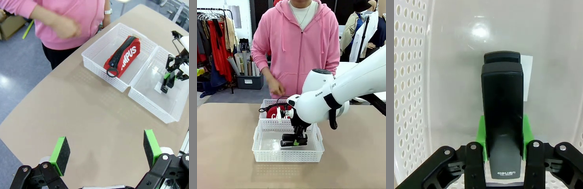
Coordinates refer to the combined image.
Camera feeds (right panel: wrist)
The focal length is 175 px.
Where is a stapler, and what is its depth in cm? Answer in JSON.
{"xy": [501, 97], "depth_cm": 10.7}
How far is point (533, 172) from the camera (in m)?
0.08
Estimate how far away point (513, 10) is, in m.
0.17
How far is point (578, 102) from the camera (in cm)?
19.9
